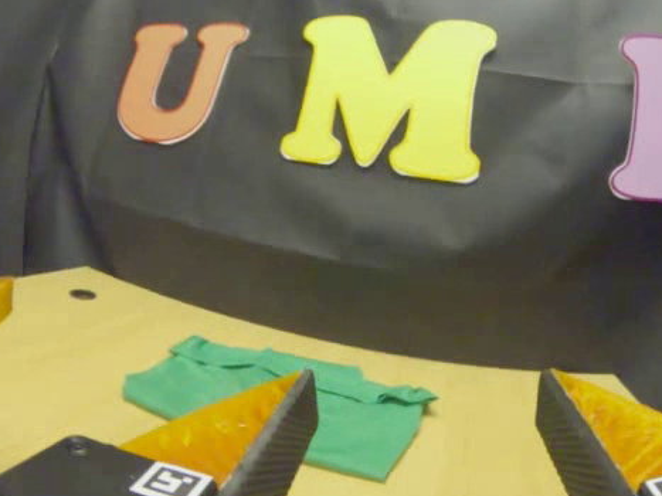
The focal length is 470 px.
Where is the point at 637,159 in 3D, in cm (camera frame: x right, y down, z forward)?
(45.9, -14.1, 56.1)

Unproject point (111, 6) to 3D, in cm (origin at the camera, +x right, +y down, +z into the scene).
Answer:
(-59.4, -62.6, 88.4)

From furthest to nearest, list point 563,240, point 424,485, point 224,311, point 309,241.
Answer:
point 224,311 > point 309,241 > point 563,240 > point 424,485

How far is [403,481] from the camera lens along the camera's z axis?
1.372 ft

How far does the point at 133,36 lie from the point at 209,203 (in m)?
0.53

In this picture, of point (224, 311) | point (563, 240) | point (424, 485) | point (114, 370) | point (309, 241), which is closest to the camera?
point (424, 485)

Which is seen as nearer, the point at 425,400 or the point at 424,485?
the point at 424,485

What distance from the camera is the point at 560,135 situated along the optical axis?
2.005 feet

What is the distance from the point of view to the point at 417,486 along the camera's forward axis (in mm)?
409

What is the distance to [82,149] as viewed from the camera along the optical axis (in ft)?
2.92

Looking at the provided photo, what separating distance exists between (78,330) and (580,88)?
3.015 ft

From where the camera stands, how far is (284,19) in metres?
0.79

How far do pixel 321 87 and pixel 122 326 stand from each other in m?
0.58

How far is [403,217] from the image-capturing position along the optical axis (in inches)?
28.13

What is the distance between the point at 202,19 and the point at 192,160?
358 mm

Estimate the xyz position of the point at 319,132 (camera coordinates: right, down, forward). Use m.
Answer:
(-0.024, -0.223, 0.761)

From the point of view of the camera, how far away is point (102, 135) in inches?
34.80

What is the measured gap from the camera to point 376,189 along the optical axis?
0.73 m

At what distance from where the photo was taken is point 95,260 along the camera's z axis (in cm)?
93.6

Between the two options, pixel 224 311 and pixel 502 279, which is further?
pixel 224 311

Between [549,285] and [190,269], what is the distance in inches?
25.35

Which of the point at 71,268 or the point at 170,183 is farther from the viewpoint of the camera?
the point at 71,268

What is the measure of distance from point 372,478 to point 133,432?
10.24 inches
